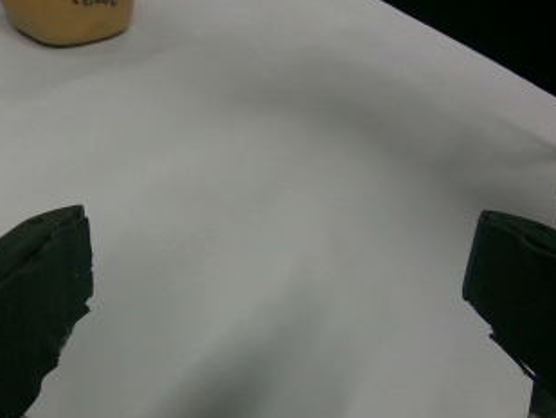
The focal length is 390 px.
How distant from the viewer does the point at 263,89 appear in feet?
0.91

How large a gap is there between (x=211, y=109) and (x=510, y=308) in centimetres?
20.3

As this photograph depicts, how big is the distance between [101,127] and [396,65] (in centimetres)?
28.0

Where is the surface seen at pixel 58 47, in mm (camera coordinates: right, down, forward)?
(-140, -103, 235)

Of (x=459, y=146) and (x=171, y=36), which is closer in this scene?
(x=171, y=36)

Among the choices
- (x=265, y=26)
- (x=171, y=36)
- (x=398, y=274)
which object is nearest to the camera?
(x=398, y=274)

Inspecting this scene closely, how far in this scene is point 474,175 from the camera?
0.29 m

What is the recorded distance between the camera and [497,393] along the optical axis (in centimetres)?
18.0

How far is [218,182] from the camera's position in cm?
20.5

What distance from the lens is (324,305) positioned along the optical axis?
178mm

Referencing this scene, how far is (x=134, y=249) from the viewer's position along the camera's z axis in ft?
0.54

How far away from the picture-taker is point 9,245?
6.8 cm

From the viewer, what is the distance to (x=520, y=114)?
1.264ft

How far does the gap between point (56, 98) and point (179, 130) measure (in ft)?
0.23

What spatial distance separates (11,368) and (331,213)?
0.579ft

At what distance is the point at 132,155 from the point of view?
19.7cm

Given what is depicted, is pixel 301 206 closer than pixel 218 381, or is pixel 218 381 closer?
pixel 218 381

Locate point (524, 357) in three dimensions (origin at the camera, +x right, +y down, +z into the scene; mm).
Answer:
(46, 28, 78)

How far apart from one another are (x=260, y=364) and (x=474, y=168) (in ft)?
0.75

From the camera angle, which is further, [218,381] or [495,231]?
[218,381]

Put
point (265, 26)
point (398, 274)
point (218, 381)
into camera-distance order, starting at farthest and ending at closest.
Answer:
point (265, 26)
point (398, 274)
point (218, 381)

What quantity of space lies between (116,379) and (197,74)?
20.2 cm

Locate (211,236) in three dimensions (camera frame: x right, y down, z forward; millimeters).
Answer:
(-32, 13, 181)
